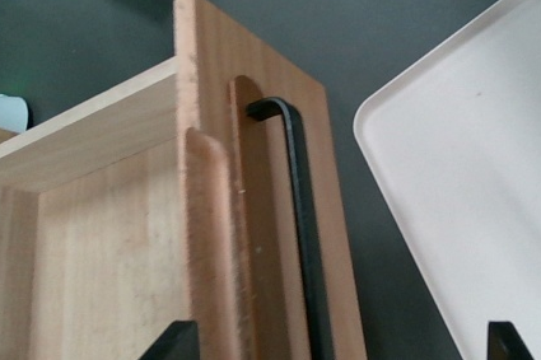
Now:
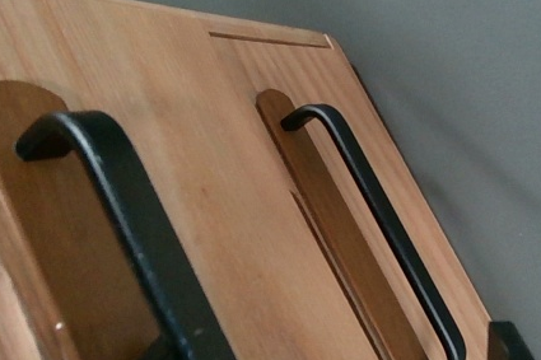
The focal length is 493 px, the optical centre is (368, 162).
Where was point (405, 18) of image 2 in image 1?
hidden
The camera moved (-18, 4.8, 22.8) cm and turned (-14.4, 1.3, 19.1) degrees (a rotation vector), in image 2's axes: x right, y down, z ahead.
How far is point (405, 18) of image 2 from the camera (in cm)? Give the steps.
In image 1: hidden, so can't triangulate
Depth ≈ 37.5 cm
